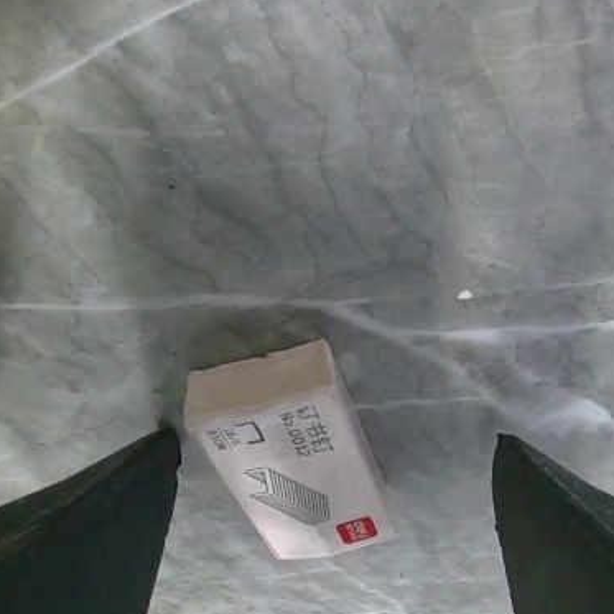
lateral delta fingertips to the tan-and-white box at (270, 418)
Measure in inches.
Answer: 0.4 left
